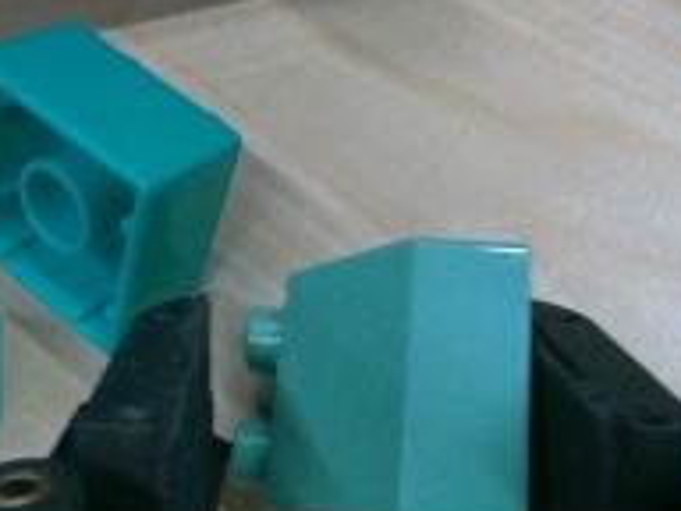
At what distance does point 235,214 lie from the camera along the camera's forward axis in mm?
125

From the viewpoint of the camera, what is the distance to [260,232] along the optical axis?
4.89 inches

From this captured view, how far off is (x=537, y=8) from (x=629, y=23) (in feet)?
0.051

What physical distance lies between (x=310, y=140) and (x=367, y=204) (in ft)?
0.049

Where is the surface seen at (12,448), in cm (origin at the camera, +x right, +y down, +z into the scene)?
(-5.0, 2.9, 11.2)

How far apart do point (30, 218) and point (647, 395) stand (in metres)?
0.081

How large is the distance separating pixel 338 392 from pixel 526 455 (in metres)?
0.020

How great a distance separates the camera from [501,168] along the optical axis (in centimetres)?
12.8

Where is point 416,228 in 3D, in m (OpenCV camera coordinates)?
(0.012, -0.004, 0.124)

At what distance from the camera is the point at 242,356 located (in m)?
0.117

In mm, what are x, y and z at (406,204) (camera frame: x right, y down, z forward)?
(10, -8, 126)

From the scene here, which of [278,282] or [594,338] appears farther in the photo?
[278,282]

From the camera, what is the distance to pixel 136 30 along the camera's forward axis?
138 mm

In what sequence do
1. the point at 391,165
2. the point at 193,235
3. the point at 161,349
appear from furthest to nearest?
the point at 391,165, the point at 193,235, the point at 161,349

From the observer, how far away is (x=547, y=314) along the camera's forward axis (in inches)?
3.49

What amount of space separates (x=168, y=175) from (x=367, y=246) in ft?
0.135

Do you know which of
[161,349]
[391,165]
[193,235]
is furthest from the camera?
[391,165]

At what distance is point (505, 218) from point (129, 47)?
72 millimetres

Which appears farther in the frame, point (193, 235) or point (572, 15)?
point (572, 15)

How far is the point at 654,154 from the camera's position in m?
0.128

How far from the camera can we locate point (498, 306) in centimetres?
8.0

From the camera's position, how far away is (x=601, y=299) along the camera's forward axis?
0.120 metres

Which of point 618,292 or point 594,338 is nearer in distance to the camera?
point 594,338
